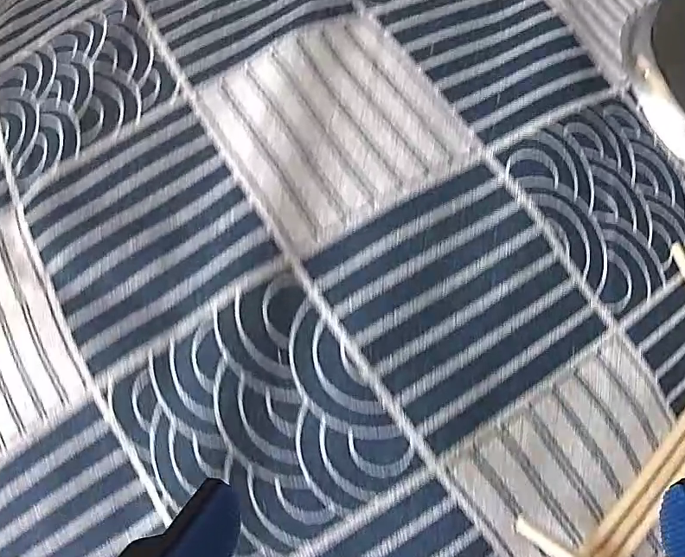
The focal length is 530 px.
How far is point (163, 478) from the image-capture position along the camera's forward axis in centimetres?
13.8

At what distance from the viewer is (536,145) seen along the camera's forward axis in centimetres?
17.2

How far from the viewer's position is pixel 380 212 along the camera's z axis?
0.16 m

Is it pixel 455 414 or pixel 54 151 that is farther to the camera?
pixel 54 151

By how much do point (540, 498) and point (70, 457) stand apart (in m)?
0.14

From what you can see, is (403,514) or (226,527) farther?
(403,514)

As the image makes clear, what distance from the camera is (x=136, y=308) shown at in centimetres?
15.2

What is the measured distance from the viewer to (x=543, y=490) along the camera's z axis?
0.14m

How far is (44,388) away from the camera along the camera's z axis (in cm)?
14.4

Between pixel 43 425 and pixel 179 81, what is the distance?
121 mm

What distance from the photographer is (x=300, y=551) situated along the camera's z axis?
133 millimetres

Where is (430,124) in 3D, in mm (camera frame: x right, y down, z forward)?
(28, -52, 173)

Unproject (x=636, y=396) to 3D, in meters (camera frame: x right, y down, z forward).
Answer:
(0.092, 0.036, 0.147)

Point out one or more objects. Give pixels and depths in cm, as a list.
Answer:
- sticks [681,453]: 13.8 cm
- cloth [294,137]: 17.0 cm

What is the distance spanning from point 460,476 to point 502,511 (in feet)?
0.05

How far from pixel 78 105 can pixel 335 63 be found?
0.313 ft

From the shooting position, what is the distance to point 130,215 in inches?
6.33

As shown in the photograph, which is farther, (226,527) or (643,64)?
(643,64)
